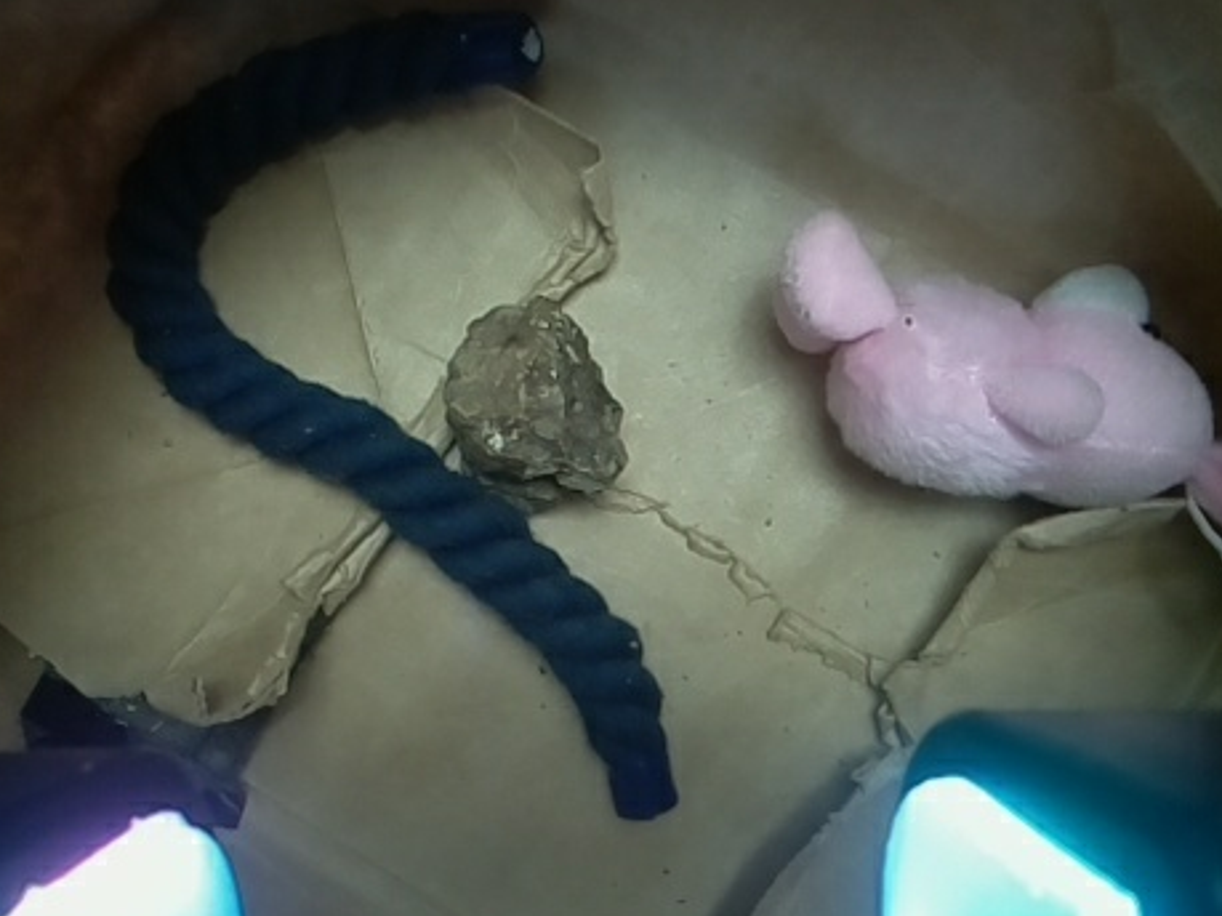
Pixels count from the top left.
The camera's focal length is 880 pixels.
Teleop here, how wide is the rock so I can set the jaws? Use centimeters. Digits only.
Answer:
3.0
How far is the pink bunny at (1005,390) away from the rock at (533,398)? Use centimeters. Digits only.
Answer:
7.6
Seen from the camera, which is farther off, the rock or the pink bunny?
Answer:
rock
